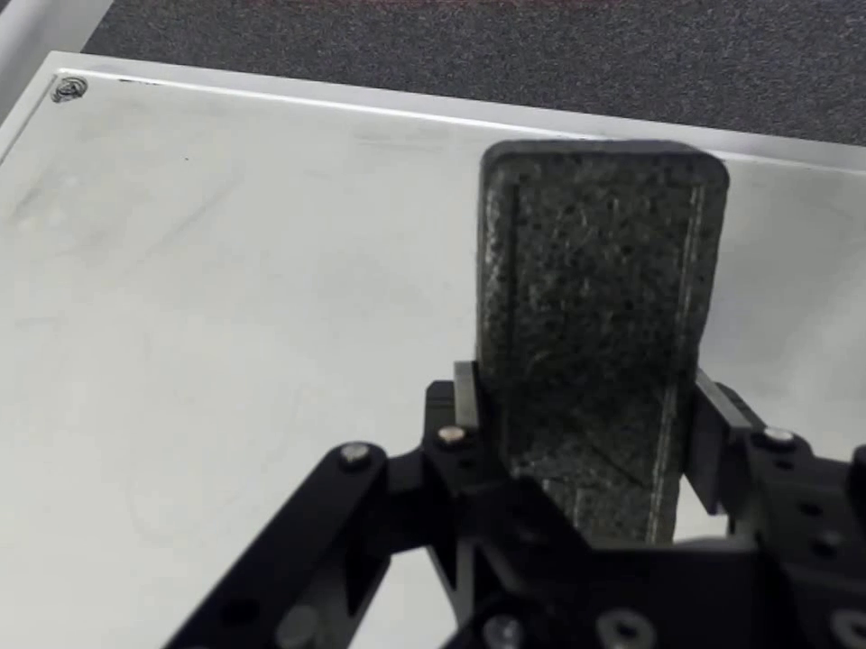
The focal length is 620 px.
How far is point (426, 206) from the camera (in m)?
0.36
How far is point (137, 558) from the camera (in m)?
0.31
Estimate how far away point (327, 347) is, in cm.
34.3
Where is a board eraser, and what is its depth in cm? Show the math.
Pixel: (600, 210)
Endpoints: (477, 335), (698, 346)
Apparent size = sqrt((698 - 477)^2 + (346 - 335)^2) = 221 px
Real size ≈ 5.2 cm
Distance from the camera = focal length * real size / apparent size = 620 * 5.2 / 221 = 14.6 cm
